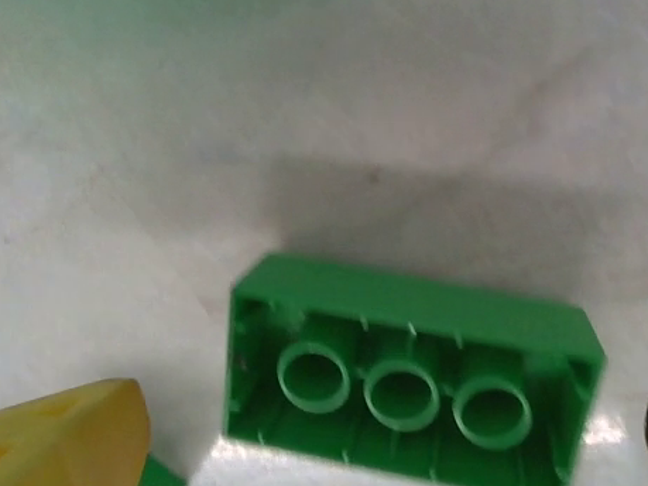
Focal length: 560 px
What would you say the width of the green lego located at (476, 380) is? (in centimetres) A rough figure will do. -> roughly 4 cm
Depth reading at the green lego located at (476, 380)? (in centimetres) A rough figure will do. -> roughly 9 cm
how long the green lego located at (476, 380) is? (in centimetres) A rough figure will do. -> roughly 6 cm
